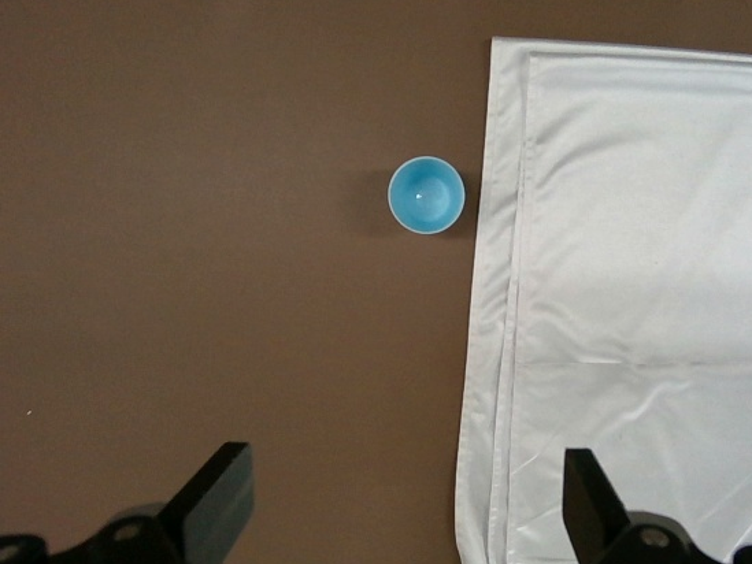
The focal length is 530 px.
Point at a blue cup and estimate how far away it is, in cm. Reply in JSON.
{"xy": [426, 195], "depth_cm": 60.8}
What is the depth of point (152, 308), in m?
0.617
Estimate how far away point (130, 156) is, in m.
0.602
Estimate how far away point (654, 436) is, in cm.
64.0
